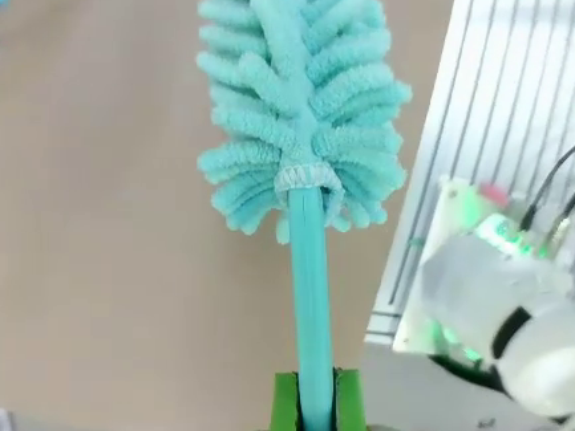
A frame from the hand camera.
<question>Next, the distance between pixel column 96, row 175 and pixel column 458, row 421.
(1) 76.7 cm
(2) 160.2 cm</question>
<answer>2</answer>
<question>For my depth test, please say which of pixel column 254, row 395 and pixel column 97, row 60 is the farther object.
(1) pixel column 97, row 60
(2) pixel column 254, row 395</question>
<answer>2</answer>
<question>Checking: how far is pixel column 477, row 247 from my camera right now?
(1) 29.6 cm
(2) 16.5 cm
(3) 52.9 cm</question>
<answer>3</answer>
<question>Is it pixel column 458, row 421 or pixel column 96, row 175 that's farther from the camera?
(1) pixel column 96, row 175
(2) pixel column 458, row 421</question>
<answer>2</answer>
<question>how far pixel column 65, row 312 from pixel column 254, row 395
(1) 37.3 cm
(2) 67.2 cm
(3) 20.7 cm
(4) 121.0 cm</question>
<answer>3</answer>
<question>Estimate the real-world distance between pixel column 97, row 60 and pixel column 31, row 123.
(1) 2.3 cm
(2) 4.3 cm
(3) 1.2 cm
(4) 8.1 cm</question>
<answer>4</answer>
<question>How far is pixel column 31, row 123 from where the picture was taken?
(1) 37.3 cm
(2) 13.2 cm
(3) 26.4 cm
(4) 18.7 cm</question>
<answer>1</answer>
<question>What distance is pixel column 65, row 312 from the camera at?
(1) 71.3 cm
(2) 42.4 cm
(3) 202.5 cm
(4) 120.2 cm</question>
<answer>2</answer>
